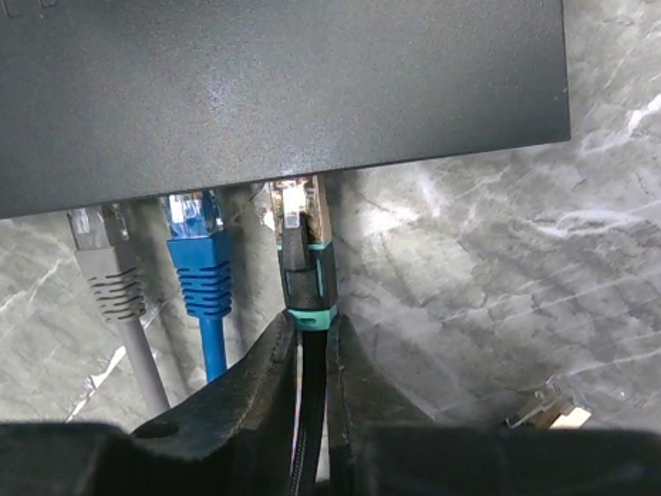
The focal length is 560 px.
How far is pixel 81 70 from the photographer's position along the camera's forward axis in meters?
0.121

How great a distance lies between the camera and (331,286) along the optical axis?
13.7 cm

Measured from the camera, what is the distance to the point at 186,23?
0.112 metres

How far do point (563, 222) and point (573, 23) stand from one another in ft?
0.140

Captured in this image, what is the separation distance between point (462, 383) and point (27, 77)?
12.8cm

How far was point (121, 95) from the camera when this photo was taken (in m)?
0.120

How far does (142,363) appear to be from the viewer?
0.156 meters

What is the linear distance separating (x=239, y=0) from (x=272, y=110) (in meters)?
0.021

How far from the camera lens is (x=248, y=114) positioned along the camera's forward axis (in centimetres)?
11.4

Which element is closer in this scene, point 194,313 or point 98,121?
point 98,121

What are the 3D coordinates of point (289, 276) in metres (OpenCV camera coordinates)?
(-0.010, 0.007, 0.133)

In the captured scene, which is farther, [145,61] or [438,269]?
[438,269]

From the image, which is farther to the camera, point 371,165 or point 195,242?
point 195,242

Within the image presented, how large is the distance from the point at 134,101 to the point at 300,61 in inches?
1.50

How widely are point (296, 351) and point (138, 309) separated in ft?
0.197

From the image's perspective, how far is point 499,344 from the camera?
0.140 meters

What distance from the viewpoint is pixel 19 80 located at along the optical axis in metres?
0.126

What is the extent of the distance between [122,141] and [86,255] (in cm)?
4.0

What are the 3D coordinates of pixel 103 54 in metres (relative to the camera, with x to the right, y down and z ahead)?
(-0.048, -0.041, 0.119)

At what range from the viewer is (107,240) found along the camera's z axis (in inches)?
5.68

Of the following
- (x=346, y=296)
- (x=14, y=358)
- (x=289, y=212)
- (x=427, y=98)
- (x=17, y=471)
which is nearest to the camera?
(x=17, y=471)

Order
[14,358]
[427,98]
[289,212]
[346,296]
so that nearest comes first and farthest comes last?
[427,98] → [289,212] → [346,296] → [14,358]

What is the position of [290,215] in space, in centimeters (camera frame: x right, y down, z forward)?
(-0.9, -0.7, 12.7)
